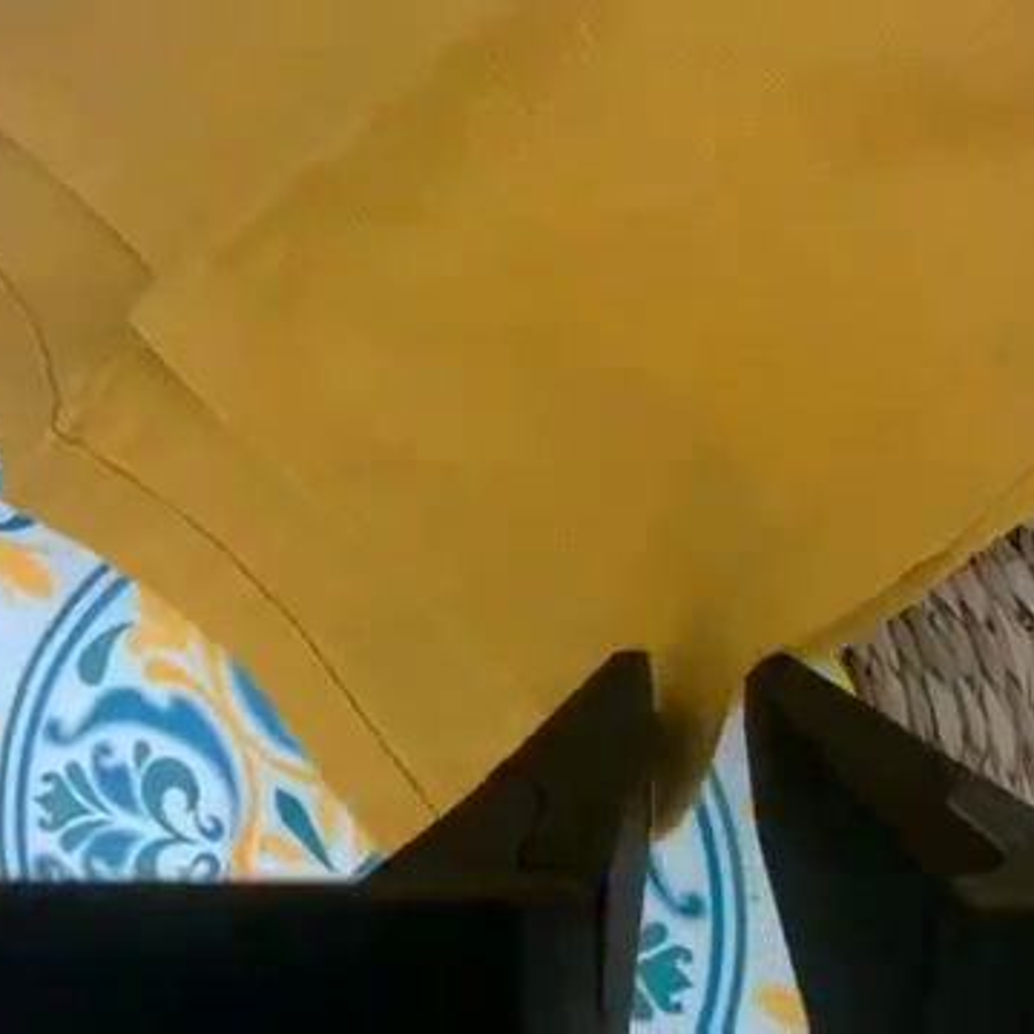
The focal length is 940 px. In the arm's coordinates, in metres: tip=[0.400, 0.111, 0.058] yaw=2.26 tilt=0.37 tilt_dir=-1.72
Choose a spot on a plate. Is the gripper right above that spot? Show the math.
Plate: pixel (67, 748)
Going straight down, the gripper lands at: (725, 634)
Error right in the image ≈ -0.130 m
Error up in the image ≈ -0.032 m
Image right, in the arm's axes = (cos(yaw), sin(yaw)) = (cos(2.26), sin(2.26)) = (-0.636, 0.772)
Image up, in the arm's axes = (-sin(yaw), cos(yaw)) = (-0.772, -0.636)
Move = error right · image right + error up · image up = -0.130 · (-0.636, 0.772) + (-0.032) · (-0.772, -0.636) = (0.107, -0.080) m
New position = tip + move = (0.400, 0.111) + (0.107, -0.080) = (0.507, 0.031) m
Length of the move = √(0.107² + (-0.080)²) = 0.134 m
Lined up (within 0.02 m)? 0.134 ≥ 0.02, so no
